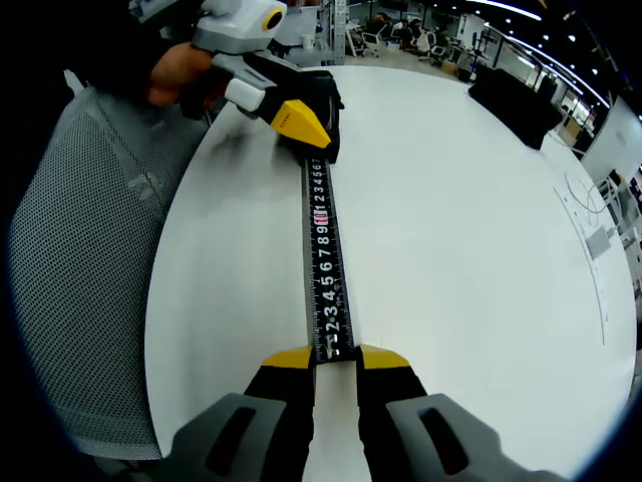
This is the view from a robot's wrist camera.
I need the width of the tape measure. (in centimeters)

2.3 cm.

